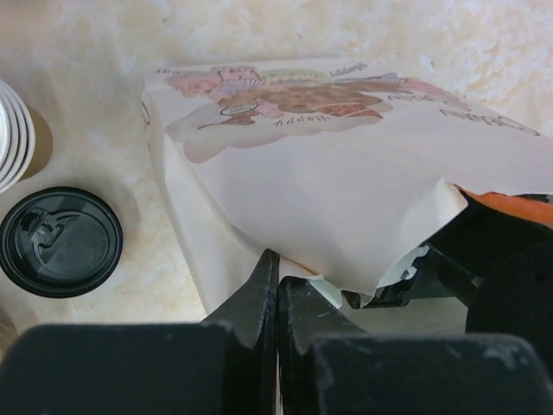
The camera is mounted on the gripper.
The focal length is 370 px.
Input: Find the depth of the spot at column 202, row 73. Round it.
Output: 0.32 m
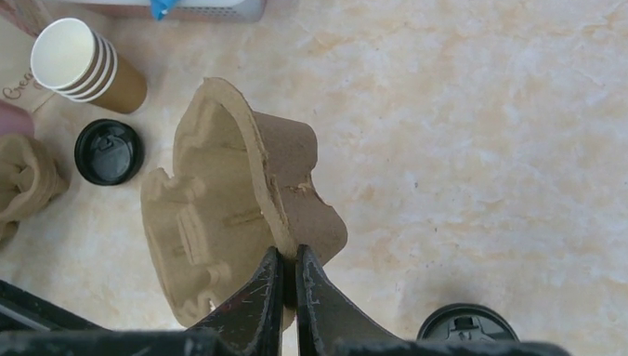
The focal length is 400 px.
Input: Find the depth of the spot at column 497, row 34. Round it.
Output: 0.49 m
